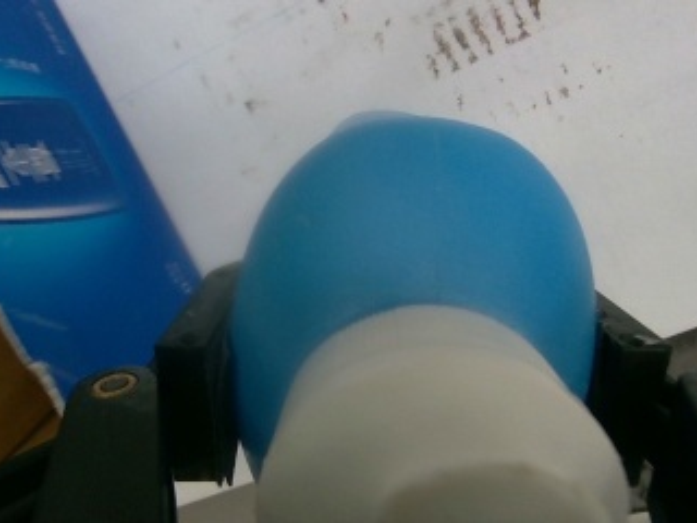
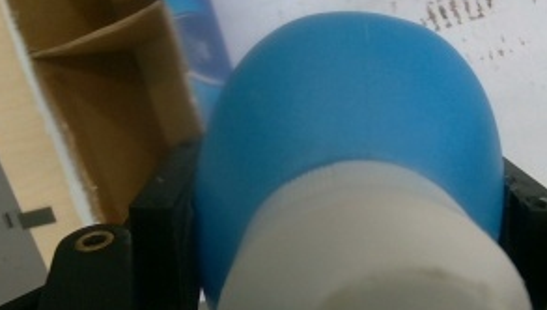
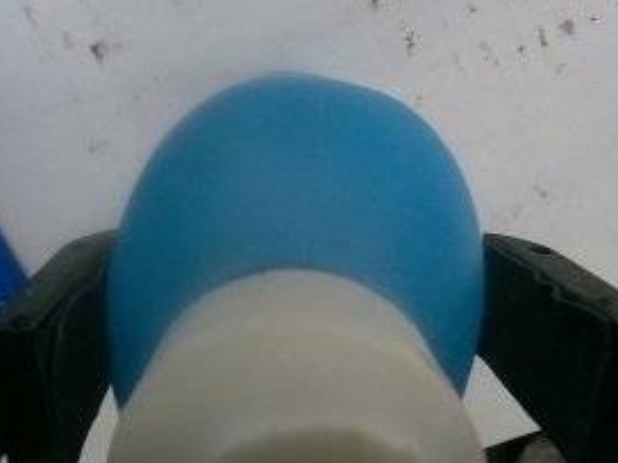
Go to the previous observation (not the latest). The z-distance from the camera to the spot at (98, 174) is three hundred millimetres.
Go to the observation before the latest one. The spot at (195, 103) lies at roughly two hundred sixty-two millimetres from the camera.
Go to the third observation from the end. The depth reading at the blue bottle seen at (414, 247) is seventy-three millimetres.
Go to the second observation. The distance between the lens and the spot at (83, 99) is three hundred four millimetres.
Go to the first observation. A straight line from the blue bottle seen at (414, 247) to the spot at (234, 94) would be two hundred sixty-two millimetres long.
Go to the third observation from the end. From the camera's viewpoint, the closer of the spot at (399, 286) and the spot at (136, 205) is the spot at (399, 286).
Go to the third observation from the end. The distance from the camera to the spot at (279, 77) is two hundred ninety-four millimetres.
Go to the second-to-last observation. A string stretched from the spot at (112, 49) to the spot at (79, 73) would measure forty-eight millimetres.
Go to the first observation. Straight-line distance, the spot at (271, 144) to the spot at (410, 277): two hundred fifty-four millimetres.
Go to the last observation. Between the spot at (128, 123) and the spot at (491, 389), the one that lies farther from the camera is the spot at (491, 389).
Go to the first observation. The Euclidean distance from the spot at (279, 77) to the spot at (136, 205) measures one hundred twenty millimetres.
